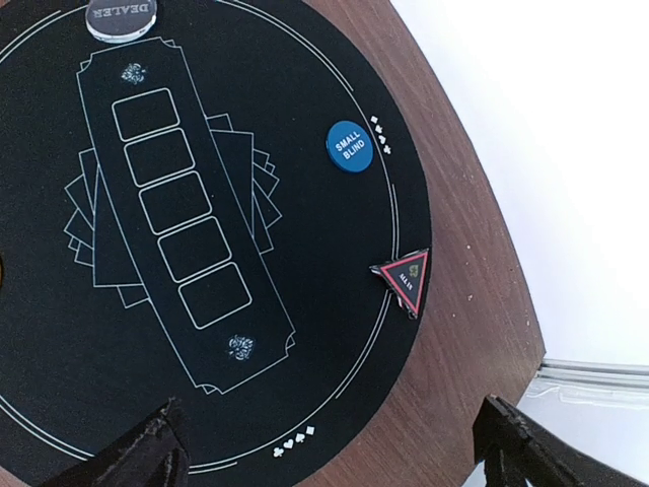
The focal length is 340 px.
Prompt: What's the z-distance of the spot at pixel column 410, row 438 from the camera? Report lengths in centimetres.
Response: Approximately 30.9 centimetres.

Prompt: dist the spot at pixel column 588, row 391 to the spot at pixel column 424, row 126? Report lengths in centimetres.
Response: The distance is about 49.1 centimetres.

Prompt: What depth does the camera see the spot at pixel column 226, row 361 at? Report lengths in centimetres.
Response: About 22.8 centimetres from the camera.

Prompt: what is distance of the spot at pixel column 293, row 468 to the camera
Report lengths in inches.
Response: Roughly 9.5 inches.

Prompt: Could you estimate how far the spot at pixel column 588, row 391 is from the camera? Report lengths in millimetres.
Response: Roughly 413 millimetres from the viewpoint.

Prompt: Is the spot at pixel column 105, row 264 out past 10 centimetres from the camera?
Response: yes

